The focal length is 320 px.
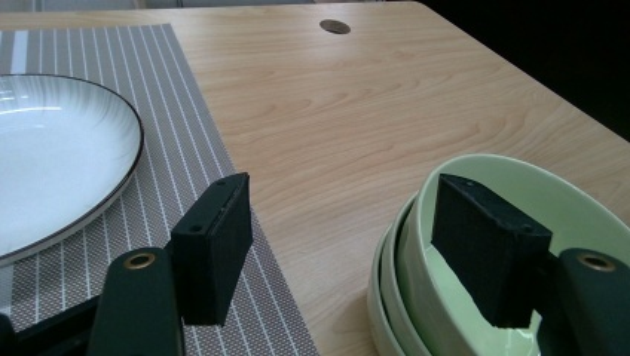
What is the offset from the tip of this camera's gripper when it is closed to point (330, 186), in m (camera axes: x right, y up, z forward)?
(0.004, 0.000, 0.172)

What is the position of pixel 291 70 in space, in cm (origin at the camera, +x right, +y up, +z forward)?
(-2.9, 13.3, 39.8)

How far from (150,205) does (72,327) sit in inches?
7.64

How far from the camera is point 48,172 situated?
0.239 m

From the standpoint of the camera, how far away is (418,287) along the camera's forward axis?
0.128 meters

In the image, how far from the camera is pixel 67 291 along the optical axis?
193mm

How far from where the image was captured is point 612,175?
37.0 centimetres

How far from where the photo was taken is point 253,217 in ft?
0.821

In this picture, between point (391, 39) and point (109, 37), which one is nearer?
point (109, 37)

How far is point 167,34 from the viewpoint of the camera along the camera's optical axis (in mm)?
405

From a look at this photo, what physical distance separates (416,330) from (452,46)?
1.709 feet

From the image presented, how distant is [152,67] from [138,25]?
0.100 metres

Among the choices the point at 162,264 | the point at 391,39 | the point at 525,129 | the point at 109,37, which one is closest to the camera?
the point at 162,264

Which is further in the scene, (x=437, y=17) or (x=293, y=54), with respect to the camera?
(x=437, y=17)

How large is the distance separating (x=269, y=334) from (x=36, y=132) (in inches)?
9.74

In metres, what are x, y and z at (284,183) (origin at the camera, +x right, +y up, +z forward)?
(-0.026, -0.004, 0.279)

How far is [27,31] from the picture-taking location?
358mm

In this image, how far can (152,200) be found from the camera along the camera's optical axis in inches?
9.60

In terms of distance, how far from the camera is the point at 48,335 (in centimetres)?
6.1

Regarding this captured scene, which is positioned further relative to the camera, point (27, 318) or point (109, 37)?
point (109, 37)

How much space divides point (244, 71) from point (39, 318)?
0.294 m

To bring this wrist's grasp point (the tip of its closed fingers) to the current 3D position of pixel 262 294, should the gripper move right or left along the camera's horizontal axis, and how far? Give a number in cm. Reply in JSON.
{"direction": "left", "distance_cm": 4.4}

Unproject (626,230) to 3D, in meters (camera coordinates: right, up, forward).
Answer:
(0.151, -0.025, 0.155)

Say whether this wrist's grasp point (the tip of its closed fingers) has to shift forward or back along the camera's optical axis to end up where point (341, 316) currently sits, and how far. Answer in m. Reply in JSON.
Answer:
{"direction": "forward", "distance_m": 0.099}

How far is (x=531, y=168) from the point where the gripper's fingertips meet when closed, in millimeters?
121

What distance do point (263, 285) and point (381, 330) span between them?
0.089m

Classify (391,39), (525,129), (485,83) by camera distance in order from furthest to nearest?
1. (391,39)
2. (485,83)
3. (525,129)
